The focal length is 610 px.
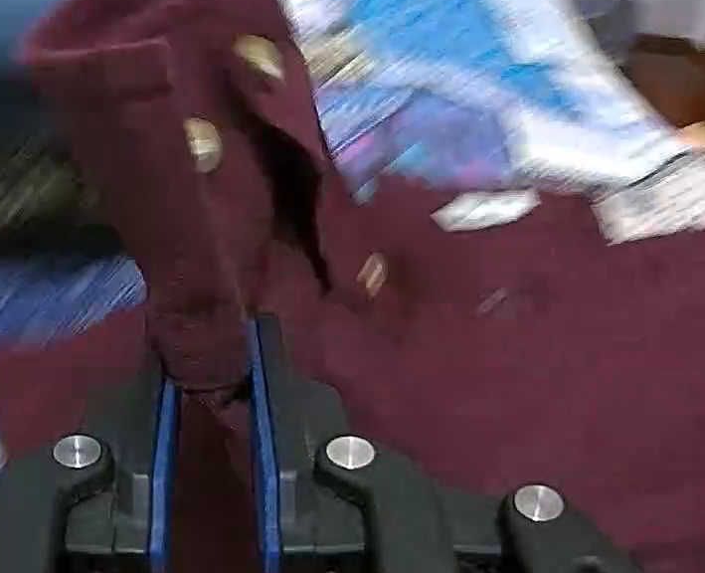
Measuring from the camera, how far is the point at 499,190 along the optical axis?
16.27 inches

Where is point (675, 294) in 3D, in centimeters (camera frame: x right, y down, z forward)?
(21.5, 1.4, 36.5)

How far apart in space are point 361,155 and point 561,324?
0.574 feet

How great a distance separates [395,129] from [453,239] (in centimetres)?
11.7

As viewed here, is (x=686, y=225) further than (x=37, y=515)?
Yes

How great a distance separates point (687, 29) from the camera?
2.032 metres

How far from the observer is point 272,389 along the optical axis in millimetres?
92

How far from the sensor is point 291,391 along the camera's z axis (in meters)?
0.092

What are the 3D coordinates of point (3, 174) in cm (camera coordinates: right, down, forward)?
(-18.7, -5.7, 28.6)

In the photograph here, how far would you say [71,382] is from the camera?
265 mm

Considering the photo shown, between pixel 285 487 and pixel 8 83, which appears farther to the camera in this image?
pixel 8 83

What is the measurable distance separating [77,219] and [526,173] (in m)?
0.336

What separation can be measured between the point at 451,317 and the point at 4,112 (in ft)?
0.820

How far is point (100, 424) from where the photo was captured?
0.270 feet

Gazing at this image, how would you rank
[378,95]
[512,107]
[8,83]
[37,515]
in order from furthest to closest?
[512,107] > [378,95] > [8,83] > [37,515]

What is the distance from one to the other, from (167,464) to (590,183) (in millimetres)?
488

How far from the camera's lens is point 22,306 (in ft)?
1.035

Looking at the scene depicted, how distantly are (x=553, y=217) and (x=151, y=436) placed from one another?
1.196ft

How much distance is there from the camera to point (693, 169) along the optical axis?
0.484 m

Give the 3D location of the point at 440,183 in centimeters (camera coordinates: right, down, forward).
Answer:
(6.1, -6.8, 41.1)

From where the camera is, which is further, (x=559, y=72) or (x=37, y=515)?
(x=559, y=72)

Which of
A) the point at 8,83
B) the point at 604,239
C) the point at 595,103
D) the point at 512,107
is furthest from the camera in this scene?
the point at 595,103

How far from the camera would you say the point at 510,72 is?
2.059ft
